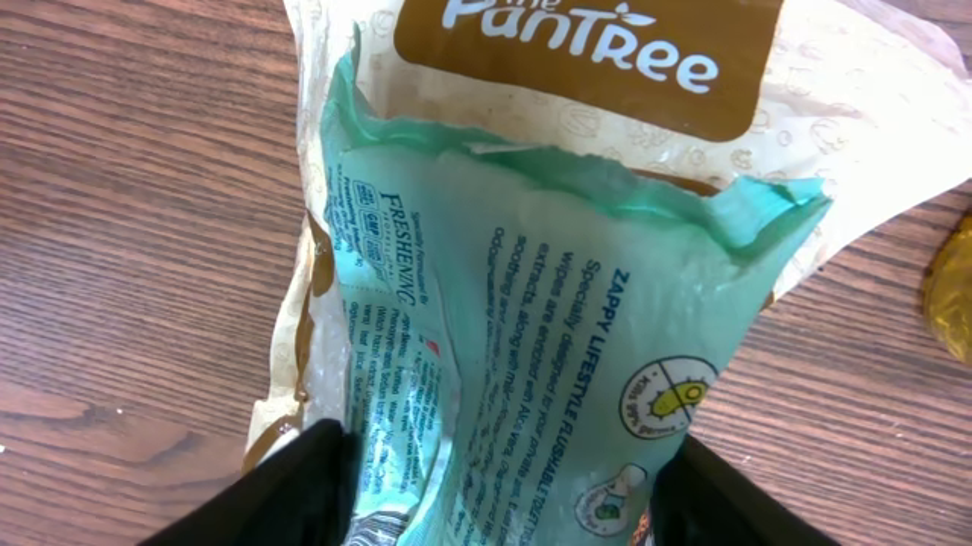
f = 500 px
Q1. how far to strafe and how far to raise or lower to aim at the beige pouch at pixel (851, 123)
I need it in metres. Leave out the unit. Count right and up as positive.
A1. [0.079, 0.055]

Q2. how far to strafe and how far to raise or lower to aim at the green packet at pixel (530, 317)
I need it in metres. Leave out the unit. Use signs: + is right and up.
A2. [0.007, 0.036]

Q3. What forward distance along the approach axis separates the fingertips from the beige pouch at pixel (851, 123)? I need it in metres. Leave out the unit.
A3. 0.039

